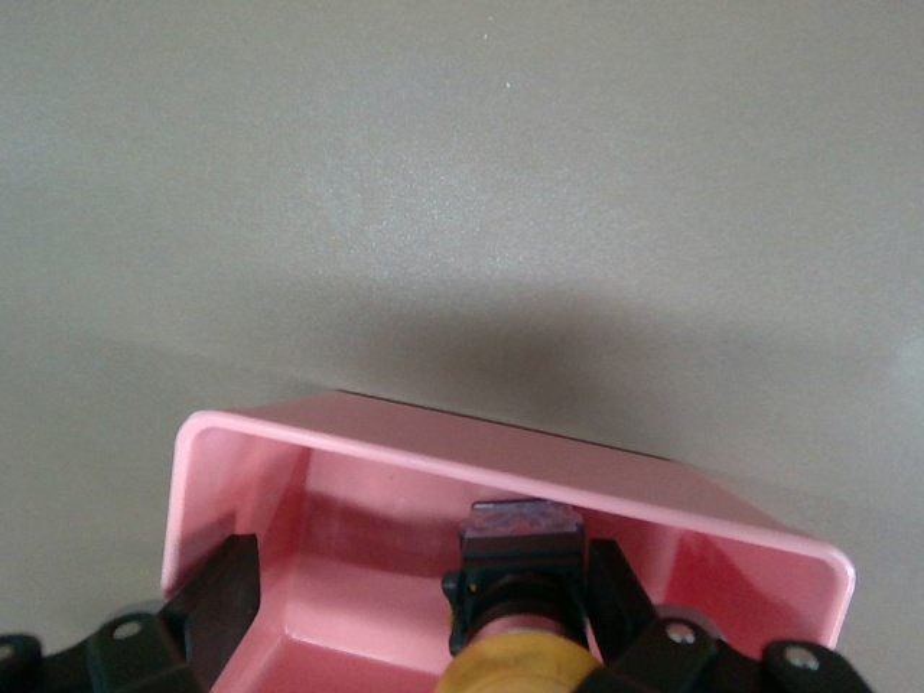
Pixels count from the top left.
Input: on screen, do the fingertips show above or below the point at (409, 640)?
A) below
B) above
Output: B
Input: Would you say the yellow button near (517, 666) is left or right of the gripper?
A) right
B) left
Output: A
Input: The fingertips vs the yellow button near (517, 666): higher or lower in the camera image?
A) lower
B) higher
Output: B
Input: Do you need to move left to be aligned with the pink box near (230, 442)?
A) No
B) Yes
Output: B
